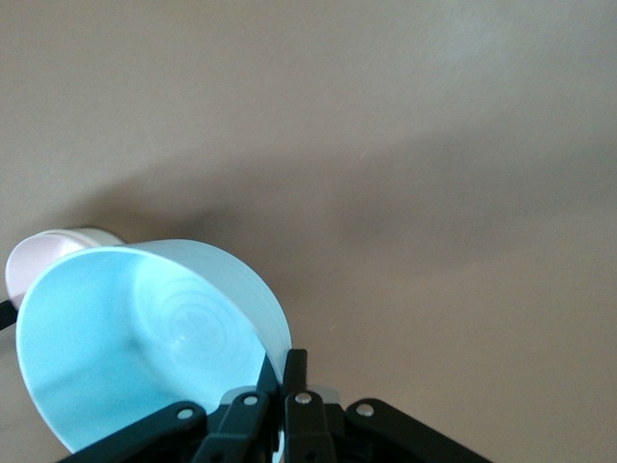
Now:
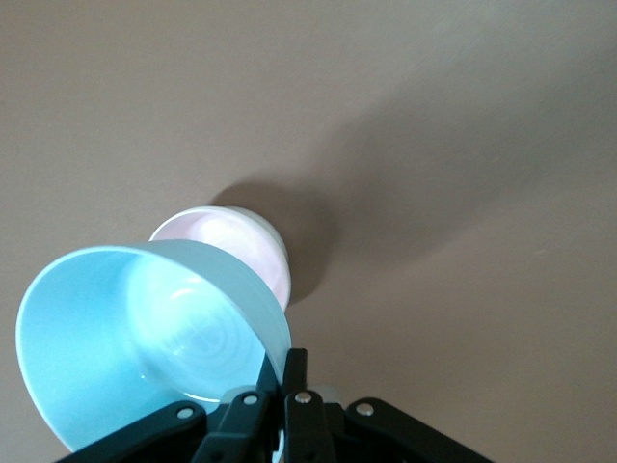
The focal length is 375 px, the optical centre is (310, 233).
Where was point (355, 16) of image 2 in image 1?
[223, 115]
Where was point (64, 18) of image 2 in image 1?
out of view
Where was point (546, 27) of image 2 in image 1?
[357, 168]
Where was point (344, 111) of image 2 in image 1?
[203, 182]
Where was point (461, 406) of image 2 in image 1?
hidden
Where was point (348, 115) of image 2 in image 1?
[205, 186]
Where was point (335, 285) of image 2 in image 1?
hidden
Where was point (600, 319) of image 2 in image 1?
[363, 385]
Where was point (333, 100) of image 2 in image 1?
[195, 171]
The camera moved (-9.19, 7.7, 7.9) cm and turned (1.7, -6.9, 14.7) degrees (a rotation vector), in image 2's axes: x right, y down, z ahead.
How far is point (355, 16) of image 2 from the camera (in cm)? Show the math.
Same point in image 1: (223, 115)
Lens distortion: small
With the camera's turn undone = (223, 115) rotated by (-1.7, 6.9, -14.7) degrees = (245, 149)
Disparity in y = 149 - 16 = 133 px
Pixels from centre = 149 - 233 = -84 px
Depth = (focal length * move down - pixels from centre * move ahead) / disparity = (375 * 7.7 - (-84) * 7.9) / 133 = (2887.5 - (-663.6)) / 133 = 3551.1 / 133 = 26.7 cm
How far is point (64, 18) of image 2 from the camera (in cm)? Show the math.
Same point in image 1: out of view, so can't triangulate
Depth ≈ 29.0 cm
